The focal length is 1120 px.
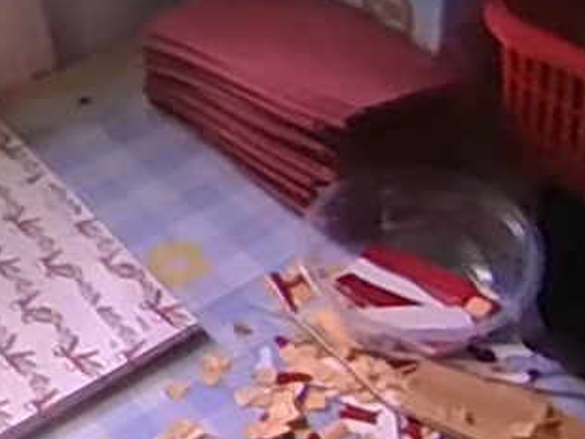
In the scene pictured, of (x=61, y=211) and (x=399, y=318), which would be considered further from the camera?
(x=61, y=211)

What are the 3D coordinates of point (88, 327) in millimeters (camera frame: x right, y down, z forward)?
(-105, 56, 573)

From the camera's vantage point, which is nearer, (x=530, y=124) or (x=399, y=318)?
(x=399, y=318)

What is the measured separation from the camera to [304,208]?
627 mm

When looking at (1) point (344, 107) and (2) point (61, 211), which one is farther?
(2) point (61, 211)

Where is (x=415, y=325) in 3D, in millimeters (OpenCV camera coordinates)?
(59, 52, 566)

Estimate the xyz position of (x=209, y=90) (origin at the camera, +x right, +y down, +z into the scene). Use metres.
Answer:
(-0.048, -0.075, 0.656)

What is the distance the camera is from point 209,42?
0.667m

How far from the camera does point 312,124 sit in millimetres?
591

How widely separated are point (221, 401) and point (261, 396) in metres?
0.020

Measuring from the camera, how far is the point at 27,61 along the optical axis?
30.22 inches

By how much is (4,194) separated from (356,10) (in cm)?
23.7

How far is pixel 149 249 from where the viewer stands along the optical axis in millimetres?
631

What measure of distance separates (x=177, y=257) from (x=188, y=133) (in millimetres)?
109

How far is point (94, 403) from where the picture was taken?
0.544m

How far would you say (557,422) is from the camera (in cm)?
52.7

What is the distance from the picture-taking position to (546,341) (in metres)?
0.541

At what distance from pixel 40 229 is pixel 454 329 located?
235 mm

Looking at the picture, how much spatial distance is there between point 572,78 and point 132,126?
0.278 metres

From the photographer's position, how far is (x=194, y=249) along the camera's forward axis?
629 millimetres

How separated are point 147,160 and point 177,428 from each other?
21.6 centimetres
